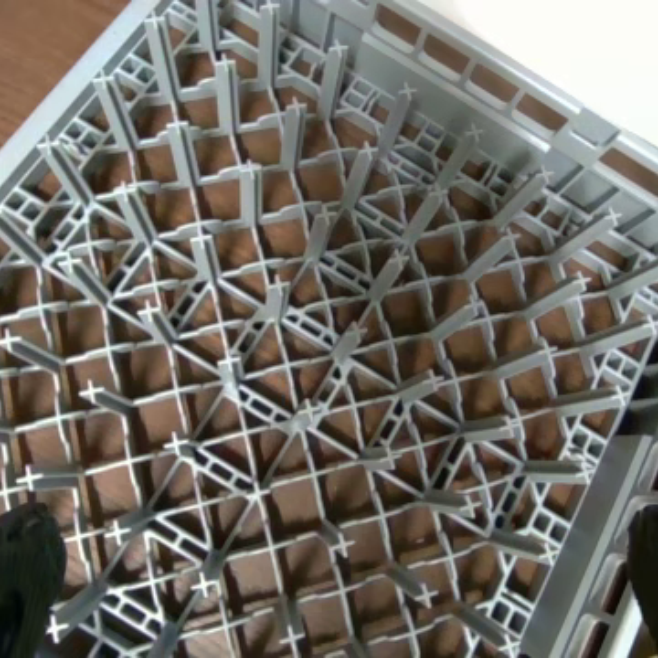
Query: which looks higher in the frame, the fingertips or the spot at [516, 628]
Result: In the frame, the fingertips appear higher than the spot at [516, 628].
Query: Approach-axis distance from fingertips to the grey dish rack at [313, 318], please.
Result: 32.3 cm along the approach axis.
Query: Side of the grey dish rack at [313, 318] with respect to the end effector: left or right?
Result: That's left.
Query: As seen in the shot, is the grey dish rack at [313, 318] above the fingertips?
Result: Yes.
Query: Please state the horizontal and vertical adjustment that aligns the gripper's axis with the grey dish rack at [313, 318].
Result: You'd move 2.0 cm left and 11.2 cm down.
